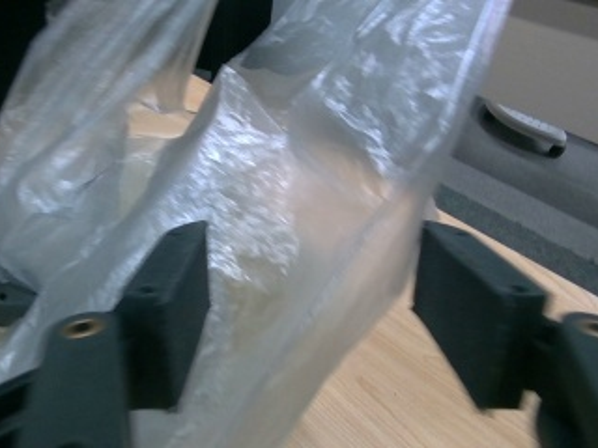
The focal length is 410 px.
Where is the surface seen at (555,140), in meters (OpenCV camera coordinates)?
(1.064, -0.346, 1.727)

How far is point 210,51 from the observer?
1.58 m

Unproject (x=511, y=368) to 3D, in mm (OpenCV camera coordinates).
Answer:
(37, 25, 73)

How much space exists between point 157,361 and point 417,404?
0.949 feet

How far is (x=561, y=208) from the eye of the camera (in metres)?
1.52

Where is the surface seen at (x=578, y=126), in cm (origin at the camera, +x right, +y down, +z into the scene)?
(84.2, -29.7, 125.9)

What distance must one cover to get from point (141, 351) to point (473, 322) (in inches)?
2.40

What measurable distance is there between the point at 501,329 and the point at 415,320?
310 millimetres

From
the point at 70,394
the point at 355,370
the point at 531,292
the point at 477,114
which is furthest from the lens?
the point at 477,114

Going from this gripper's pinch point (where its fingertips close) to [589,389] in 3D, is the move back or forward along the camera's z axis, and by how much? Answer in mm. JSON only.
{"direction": "back", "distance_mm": 59}

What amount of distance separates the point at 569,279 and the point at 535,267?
102.6 cm

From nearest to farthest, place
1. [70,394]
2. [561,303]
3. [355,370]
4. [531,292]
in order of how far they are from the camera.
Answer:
1. [70,394]
2. [531,292]
3. [355,370]
4. [561,303]

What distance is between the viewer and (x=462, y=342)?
0.08 metres

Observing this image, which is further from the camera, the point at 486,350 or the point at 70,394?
the point at 486,350

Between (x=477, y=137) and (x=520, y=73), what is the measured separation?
1.817 feet

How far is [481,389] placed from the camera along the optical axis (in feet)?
0.25

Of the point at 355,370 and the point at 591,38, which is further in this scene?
the point at 591,38

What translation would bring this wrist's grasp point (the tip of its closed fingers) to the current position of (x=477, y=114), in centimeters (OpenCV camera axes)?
(84.8, -53.0, 186.6)

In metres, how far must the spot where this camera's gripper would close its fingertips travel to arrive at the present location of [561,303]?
0.39

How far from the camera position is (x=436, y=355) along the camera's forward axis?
13.47 inches

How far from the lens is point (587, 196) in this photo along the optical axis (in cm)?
159.0

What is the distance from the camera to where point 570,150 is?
1825mm

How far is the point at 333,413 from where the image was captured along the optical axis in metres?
0.30

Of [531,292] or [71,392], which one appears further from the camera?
[531,292]

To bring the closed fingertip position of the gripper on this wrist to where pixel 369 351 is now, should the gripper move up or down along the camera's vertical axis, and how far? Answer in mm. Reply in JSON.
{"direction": "down", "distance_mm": 99}

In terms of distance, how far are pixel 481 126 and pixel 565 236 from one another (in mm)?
696

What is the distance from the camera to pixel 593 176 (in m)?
1.70
